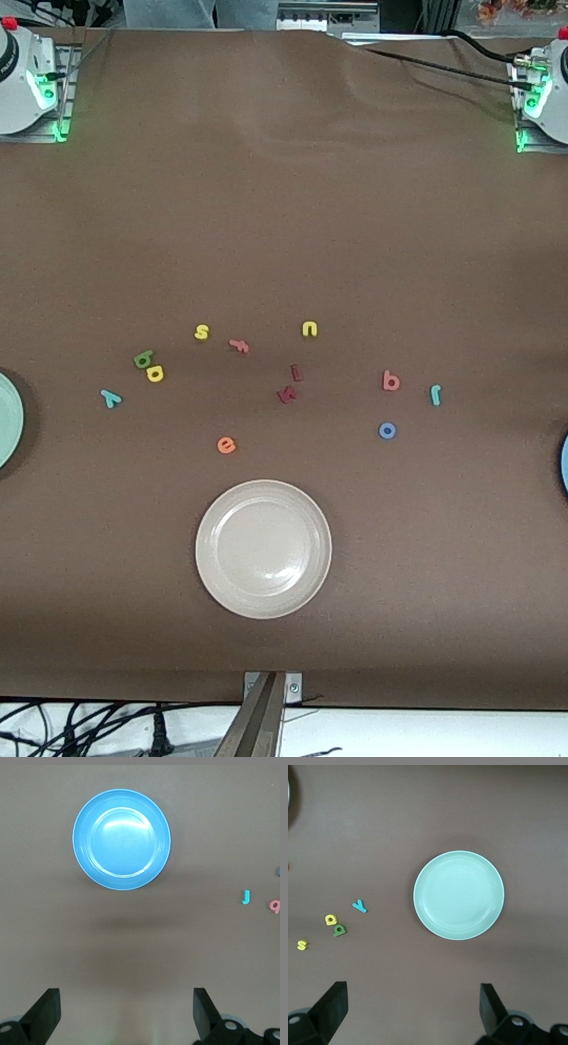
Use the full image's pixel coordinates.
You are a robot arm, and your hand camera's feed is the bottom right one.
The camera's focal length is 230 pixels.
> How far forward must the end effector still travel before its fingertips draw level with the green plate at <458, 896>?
35.7 cm
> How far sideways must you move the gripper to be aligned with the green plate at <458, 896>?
7.8 cm right
